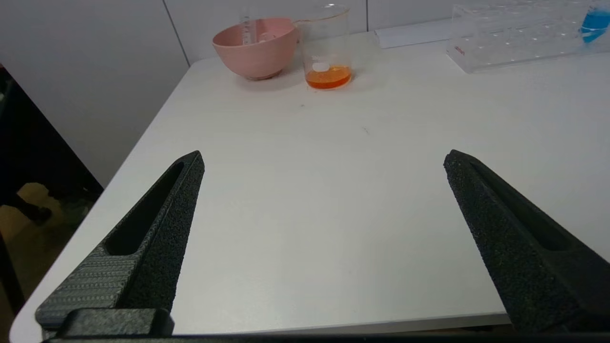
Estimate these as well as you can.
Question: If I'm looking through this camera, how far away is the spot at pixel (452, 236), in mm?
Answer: about 249 mm

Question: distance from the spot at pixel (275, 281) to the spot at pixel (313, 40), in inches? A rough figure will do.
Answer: about 13 in

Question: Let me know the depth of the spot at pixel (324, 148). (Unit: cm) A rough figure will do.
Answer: about 36 cm

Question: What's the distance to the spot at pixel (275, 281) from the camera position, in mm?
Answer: about 247 mm

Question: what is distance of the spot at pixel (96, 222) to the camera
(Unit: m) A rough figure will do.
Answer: about 0.33 m

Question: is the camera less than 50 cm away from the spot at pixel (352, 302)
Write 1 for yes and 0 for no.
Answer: 1

